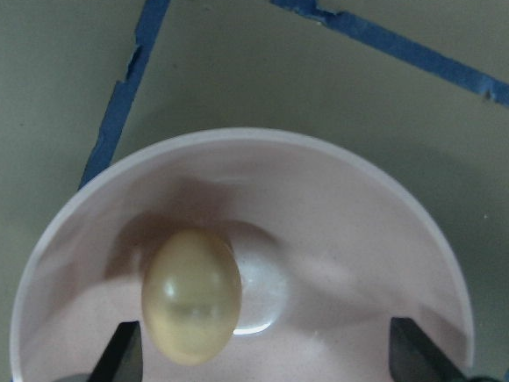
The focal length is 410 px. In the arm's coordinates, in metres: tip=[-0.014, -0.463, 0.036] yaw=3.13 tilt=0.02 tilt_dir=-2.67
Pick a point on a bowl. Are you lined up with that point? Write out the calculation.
Bowl: at (340, 253)
Where the gripper would land: (256, 300)
Error right in the image ≈ 0.037 m
Error up in the image ≈ 0.024 m
Image right, in the arm's axes = (cos(yaw), sin(yaw)) = (cos(3.13), sin(3.13)) = (-1.000, 0.012)
Image up, in the arm's axes = (-sin(yaw), cos(yaw)) = (-0.012, -1.000)
Move = error right × image right + error up × image up = 0.037 × (-1.000, 0.012) + 0.024 × (-0.012, -1.000) = (-0.037, -0.024) m
Target = tip + move = (-0.014, -0.463) + (-0.037, -0.024) = (-0.051, -0.487) m
Length of the move = √((-0.037)² + (-0.024)²) = 0.044 m
Lined up (within 0.02 m)? 0.044 ≥ 0.02, so no
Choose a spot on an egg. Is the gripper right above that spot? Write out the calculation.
Egg: at (191, 284)
Where the gripper would land: (256, 300)
Error right in the image ≈ -0.027 m
Error up in the image ≈ 0.020 m
Image right, in the arm's axes = (cos(yaw), sin(yaw)) = (cos(3.13), sin(3.13)) = (-1.000, 0.012)
Image up, in the arm's axes = (-sin(yaw), cos(yaw)) = (-0.012, -1.000)
Move = error right × image right + error up × image up = -0.027 × (-1.000, 0.012) + 0.020 × (-0.012, -1.000) = (0.027, -0.020) m
Target = tip + move = (-0.014, -0.463) + (0.027, -0.020) = (0.013, -0.483) m
Length of the move = √(0.027² + (-0.020)²) = 0.034 m
Lined up (within 0.02 m)? 0.034 ≥ 0.02, so no
